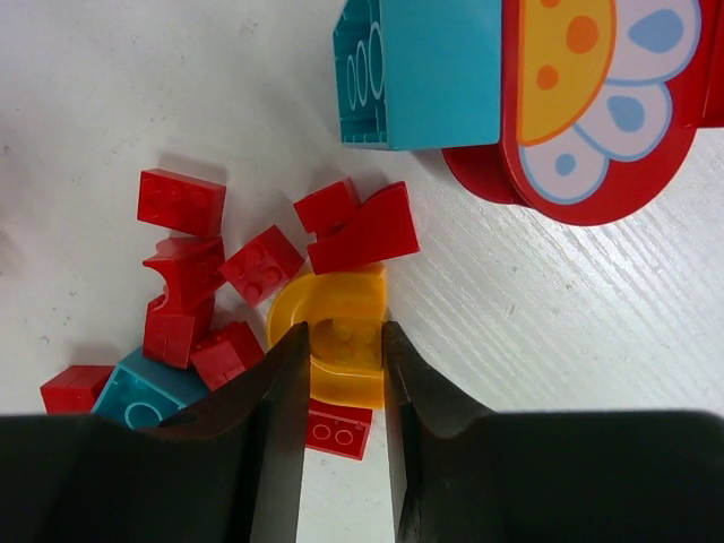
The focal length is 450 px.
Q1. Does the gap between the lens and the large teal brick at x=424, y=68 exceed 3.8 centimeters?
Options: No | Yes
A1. Yes

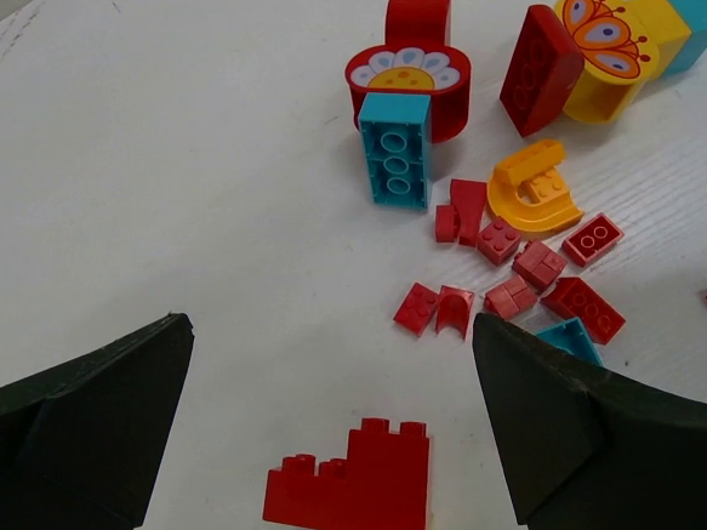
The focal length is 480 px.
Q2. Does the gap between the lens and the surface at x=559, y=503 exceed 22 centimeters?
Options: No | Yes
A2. No

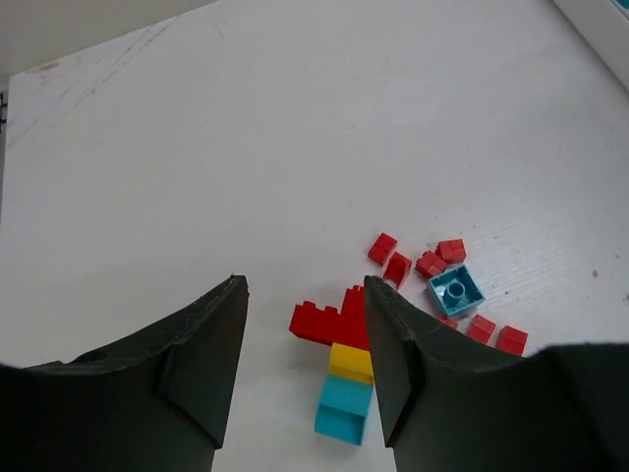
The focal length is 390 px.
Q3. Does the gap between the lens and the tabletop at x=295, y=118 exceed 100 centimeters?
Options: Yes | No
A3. No

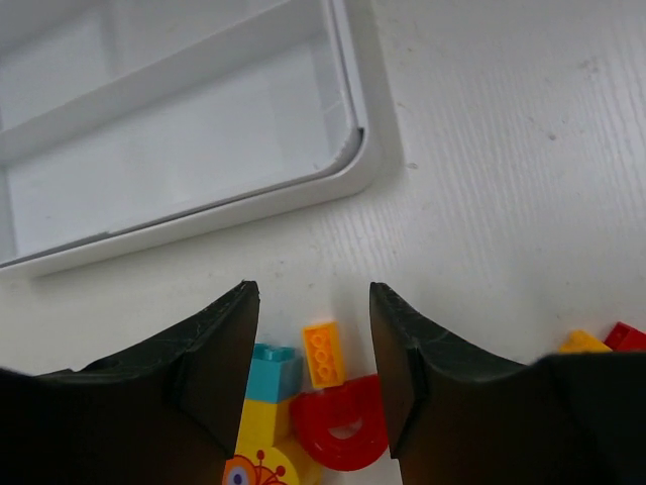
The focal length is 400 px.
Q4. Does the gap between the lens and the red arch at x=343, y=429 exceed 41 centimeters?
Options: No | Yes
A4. No

